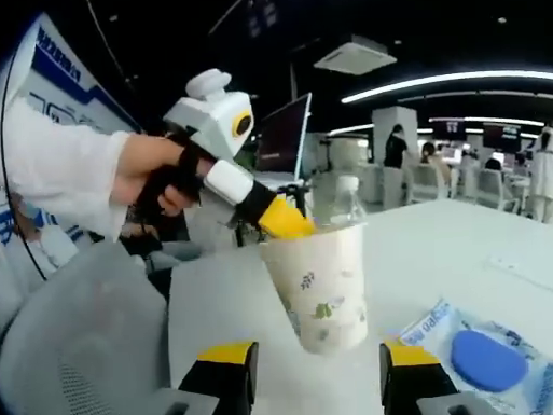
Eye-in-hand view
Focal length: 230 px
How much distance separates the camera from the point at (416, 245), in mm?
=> around 454 millimeters
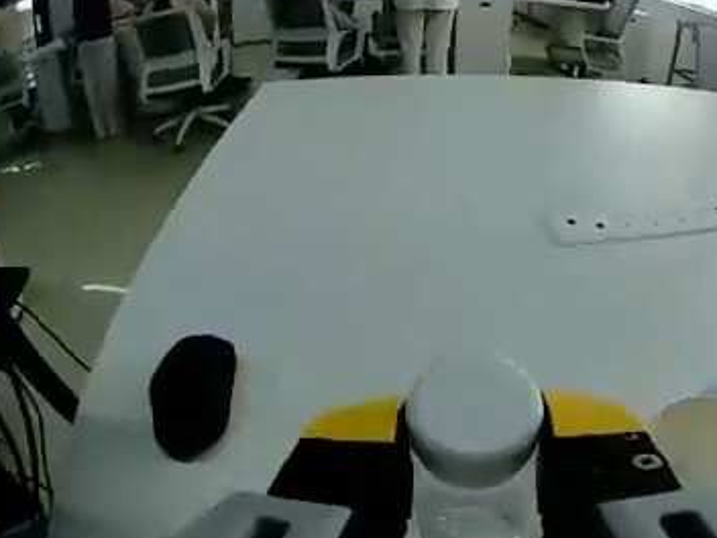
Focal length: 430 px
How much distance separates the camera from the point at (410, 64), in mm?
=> around 2458 millimeters
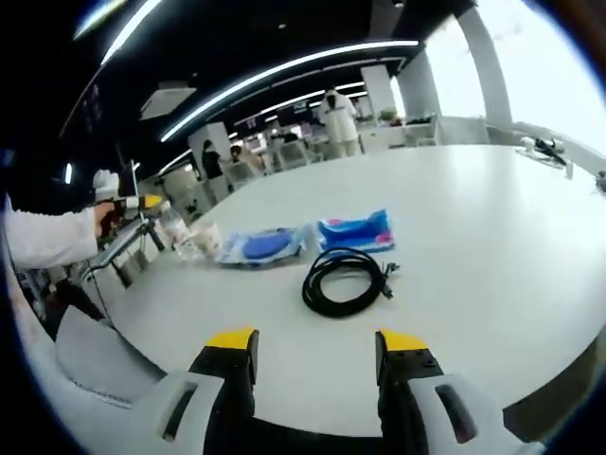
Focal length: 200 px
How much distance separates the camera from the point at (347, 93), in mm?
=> around 4499 millimeters
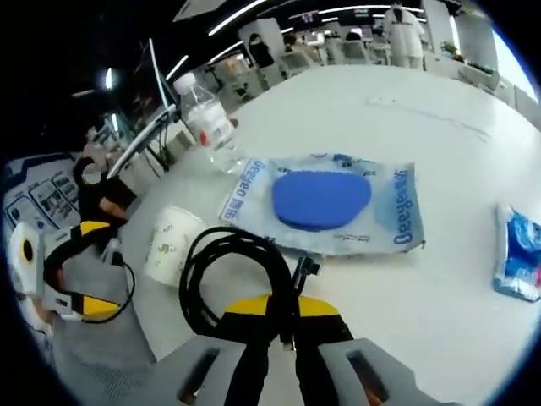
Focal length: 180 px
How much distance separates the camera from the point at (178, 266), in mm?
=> around 161 millimeters
